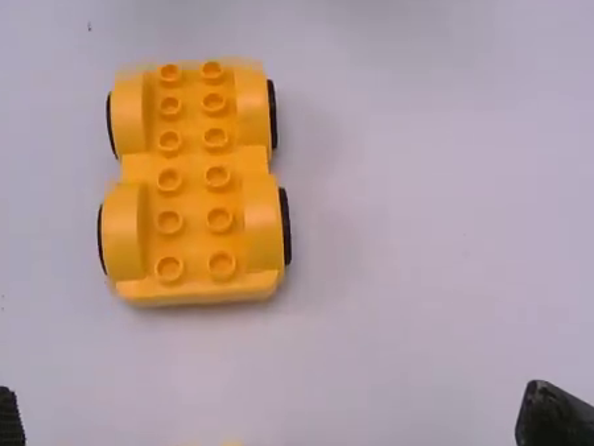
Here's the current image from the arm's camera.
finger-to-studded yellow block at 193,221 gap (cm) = 9
